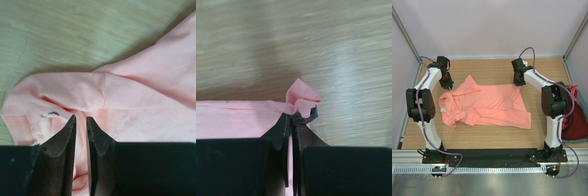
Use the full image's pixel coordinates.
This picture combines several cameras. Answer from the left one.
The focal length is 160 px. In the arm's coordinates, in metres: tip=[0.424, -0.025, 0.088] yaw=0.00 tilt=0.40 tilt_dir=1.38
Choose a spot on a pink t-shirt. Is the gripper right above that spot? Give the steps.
Pink t-shirt: pixel (151, 81)
Where the gripper would land: (78, 91)
Offset right in the picture ≈ 0.100 m
Offset up in the picture ≈ 0.005 m
Picture right, in the arm's axes = (cos(yaw), sin(yaw)) = (cos(0.00), sin(0.00)) = (1.000, 0.000)
Picture up, in the arm's axes = (-sin(yaw), cos(yaw)) = (0.000, 1.000)
Move = offset right × picture right + offset up × picture up = 0.100 × (1.000, 0.000) + 0.005 × (0.000, 1.000) = (0.100, 0.005) m
Target = tip + move = (0.424, -0.025) + (0.100, 0.005) = (0.524, -0.020) m
Length of the move = √(0.100² + 0.005²) = 0.100 m
Lined up (within 0.02 m)? 0.100 ≥ 0.02, so no
